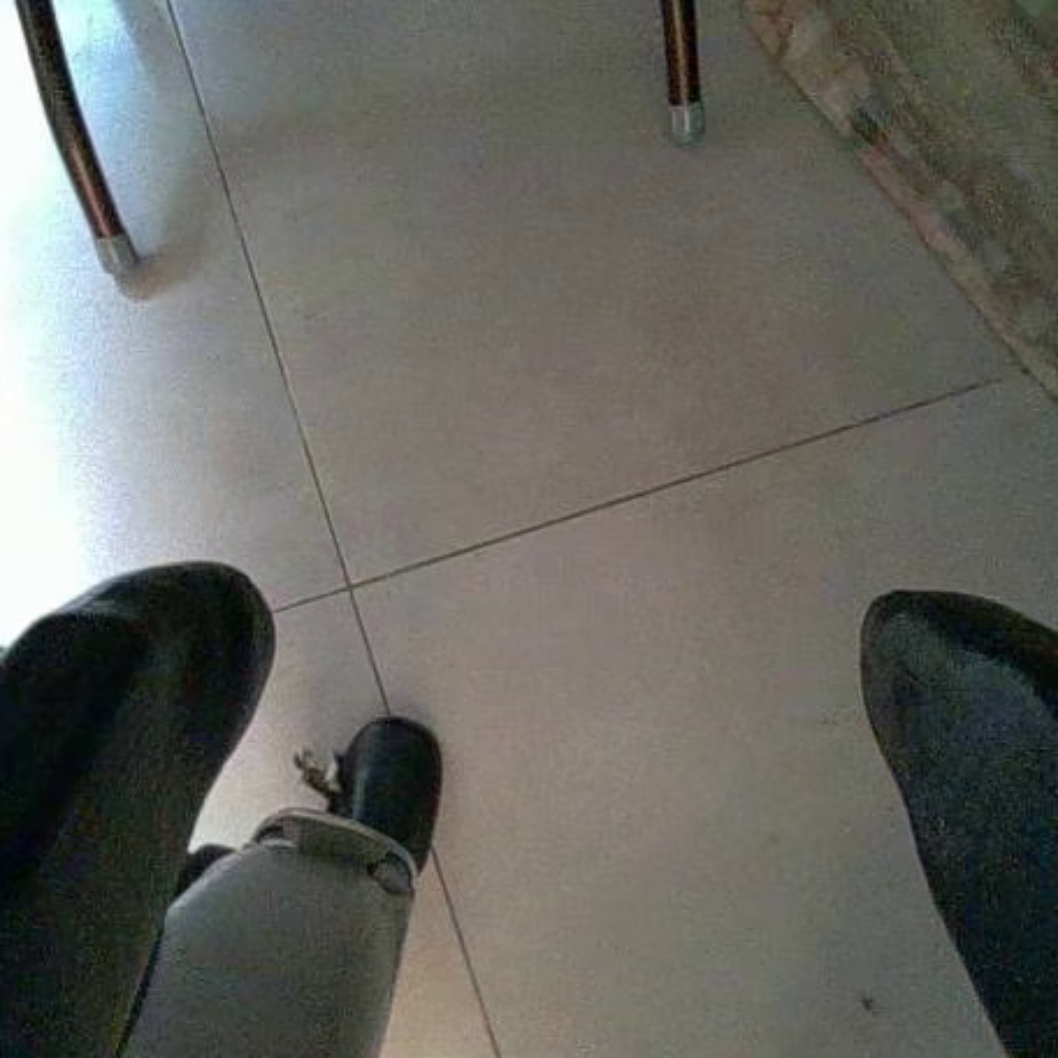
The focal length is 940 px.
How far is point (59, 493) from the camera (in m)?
0.631
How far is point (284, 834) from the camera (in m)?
0.425
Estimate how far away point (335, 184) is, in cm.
66.8
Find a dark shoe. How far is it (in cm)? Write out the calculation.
Location: (393, 759)
Endpoints: (337, 779), (438, 799)
Apparent span = sqrt((438 - 337)^2 + (799 - 779)^2) = 103 px
Real span: about 6.4 cm
Depth = focal length * real span / apparent span = 940 * 6.4 / 103 = 58.4 cm
